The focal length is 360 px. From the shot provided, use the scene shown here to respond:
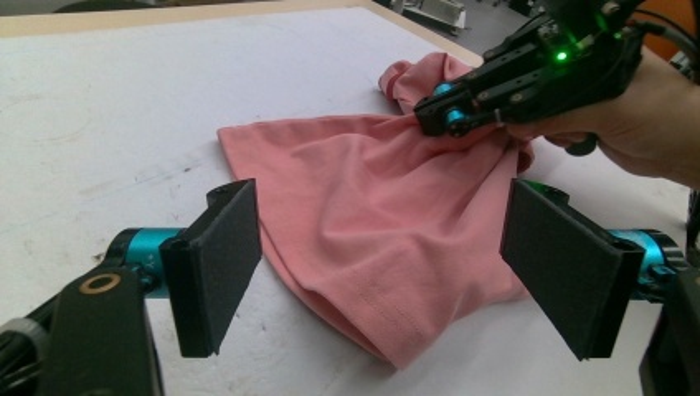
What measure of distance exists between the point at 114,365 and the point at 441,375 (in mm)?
163

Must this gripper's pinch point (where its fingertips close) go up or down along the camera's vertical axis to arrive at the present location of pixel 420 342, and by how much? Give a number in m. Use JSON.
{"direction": "down", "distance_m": 0.060}

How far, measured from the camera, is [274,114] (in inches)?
11.81

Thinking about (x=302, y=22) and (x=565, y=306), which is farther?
(x=302, y=22)

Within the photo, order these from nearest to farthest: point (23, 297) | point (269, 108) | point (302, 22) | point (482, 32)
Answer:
point (23, 297)
point (269, 108)
point (302, 22)
point (482, 32)

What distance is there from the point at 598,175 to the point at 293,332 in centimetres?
35.0

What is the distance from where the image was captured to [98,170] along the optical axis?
0.214 m

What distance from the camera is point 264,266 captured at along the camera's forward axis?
195mm

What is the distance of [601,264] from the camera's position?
0.071 metres

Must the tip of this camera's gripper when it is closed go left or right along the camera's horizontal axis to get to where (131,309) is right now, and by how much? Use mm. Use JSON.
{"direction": "left", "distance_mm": 45}

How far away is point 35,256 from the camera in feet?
0.554

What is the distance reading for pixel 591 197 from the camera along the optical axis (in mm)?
330

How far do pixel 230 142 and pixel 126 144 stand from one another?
66 millimetres

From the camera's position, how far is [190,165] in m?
0.235

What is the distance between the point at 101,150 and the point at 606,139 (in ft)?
1.093

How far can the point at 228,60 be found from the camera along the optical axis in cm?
34.7

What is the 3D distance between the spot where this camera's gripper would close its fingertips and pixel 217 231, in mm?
52

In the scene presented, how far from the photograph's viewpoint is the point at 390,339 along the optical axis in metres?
0.166

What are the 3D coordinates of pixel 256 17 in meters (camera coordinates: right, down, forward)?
(-0.115, -0.223, 0.439)

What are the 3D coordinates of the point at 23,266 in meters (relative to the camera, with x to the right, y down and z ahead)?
(-0.151, 0.032, 0.164)

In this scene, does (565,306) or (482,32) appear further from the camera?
(482,32)

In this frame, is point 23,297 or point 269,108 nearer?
point 23,297

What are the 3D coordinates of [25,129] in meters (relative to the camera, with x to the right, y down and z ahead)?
(-0.204, -0.043, 0.223)

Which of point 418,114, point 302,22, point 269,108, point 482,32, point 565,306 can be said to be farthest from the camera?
point 482,32

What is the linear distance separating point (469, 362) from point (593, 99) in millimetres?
172

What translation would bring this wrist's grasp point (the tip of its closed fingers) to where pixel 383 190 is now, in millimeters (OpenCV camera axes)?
(13, -12, 131)

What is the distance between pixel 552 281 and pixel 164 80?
31.7cm
